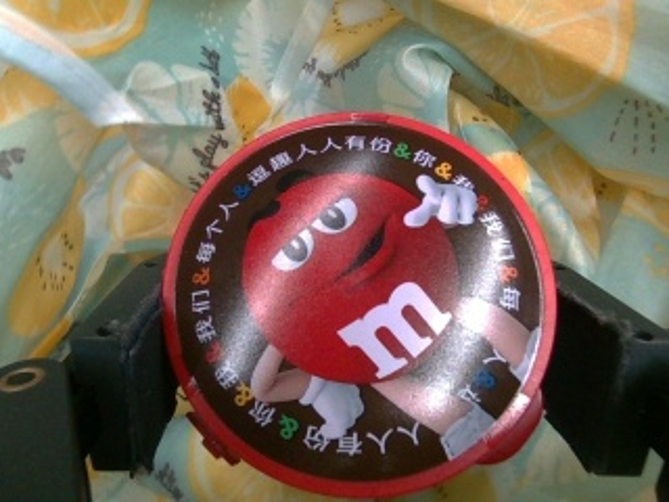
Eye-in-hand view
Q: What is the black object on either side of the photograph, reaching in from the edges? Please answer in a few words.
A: The jaws of a gripper
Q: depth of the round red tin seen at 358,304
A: ~64 mm
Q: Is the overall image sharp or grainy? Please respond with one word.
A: Grainy
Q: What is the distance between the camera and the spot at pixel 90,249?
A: ~140 mm
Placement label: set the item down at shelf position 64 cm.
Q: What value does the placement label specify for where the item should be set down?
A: The placement label specifies 64 cm.
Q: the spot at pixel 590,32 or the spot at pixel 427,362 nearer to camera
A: the spot at pixel 427,362
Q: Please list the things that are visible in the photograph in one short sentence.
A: A round red container with a cartoon character on it, two black gripper jaws, and a patterned fabric are visible.
